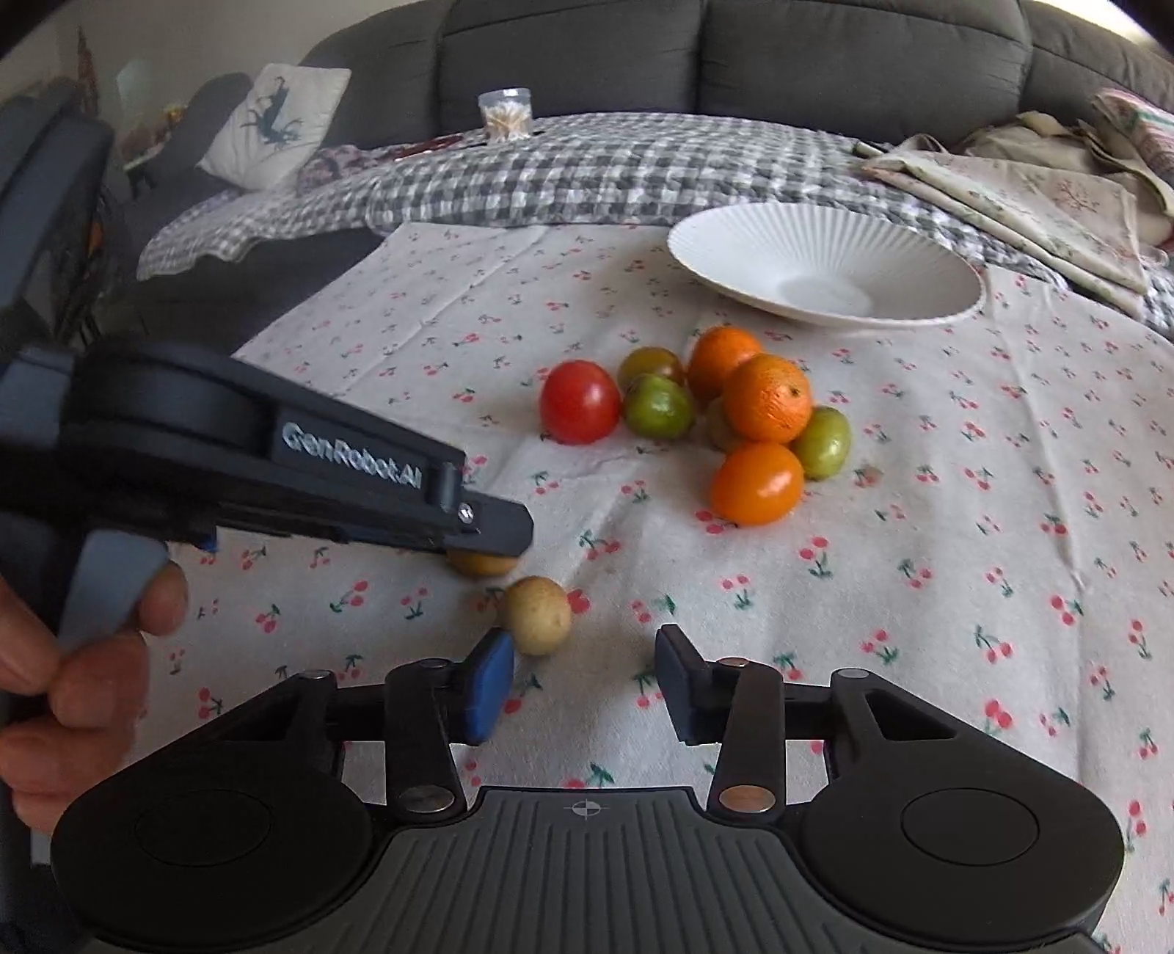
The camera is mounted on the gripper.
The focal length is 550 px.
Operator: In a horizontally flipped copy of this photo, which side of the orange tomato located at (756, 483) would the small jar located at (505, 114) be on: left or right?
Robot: Right.
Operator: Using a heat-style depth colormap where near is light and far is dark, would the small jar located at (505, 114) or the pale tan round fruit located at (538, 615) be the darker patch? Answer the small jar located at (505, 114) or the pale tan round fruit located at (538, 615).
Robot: The small jar.
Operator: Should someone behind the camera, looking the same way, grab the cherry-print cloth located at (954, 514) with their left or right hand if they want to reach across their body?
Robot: Left.
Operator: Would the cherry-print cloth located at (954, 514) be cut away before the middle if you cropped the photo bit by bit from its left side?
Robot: No.
